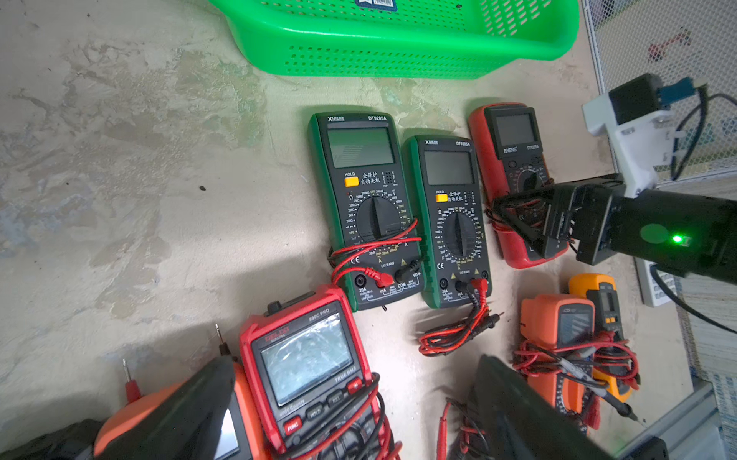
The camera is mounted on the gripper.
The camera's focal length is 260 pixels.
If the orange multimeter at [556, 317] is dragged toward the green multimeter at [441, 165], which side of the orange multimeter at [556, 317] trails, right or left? right
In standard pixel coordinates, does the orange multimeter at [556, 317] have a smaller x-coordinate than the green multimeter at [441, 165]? no
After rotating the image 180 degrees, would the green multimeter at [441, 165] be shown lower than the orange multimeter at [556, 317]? yes
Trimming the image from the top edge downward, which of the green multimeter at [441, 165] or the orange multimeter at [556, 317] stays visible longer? the orange multimeter
